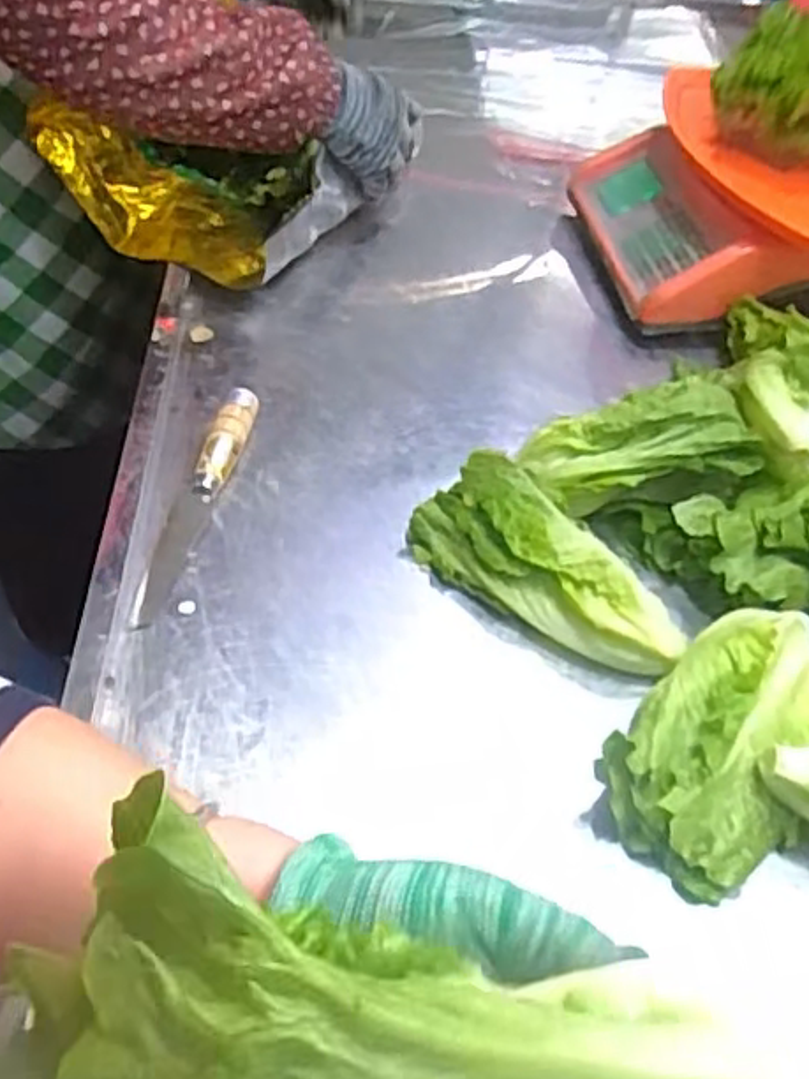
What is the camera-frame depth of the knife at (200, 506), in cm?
66.5
